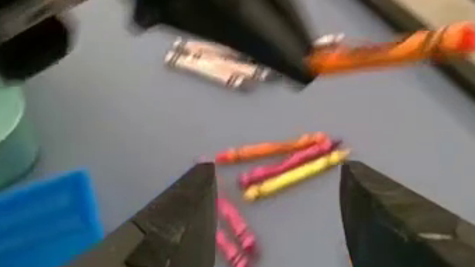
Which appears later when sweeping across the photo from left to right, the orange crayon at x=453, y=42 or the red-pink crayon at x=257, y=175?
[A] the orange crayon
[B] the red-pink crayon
[A] the orange crayon
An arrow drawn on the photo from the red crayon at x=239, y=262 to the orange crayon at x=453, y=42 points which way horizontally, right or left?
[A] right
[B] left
[A] right
